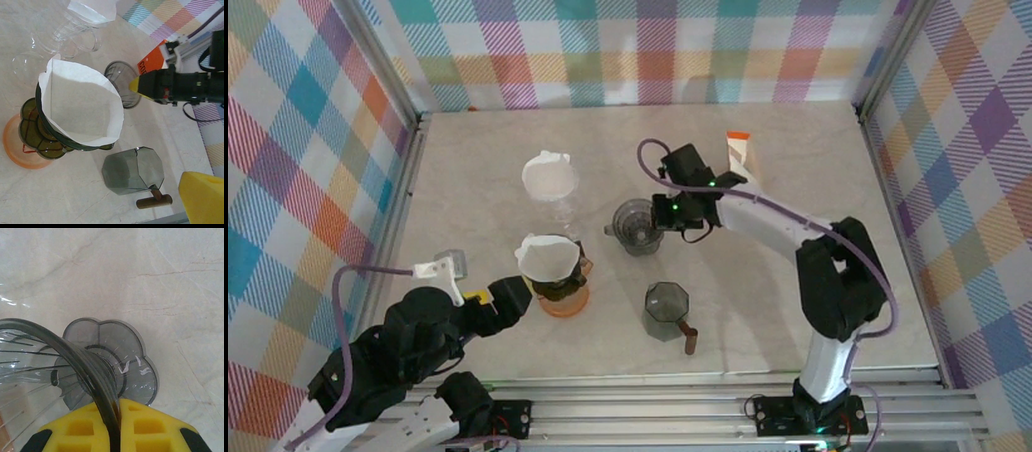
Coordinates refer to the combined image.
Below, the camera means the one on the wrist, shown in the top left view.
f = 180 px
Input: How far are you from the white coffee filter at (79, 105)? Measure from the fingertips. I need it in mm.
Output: About 153mm.
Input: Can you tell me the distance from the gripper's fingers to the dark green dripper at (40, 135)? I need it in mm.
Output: Approximately 163mm.
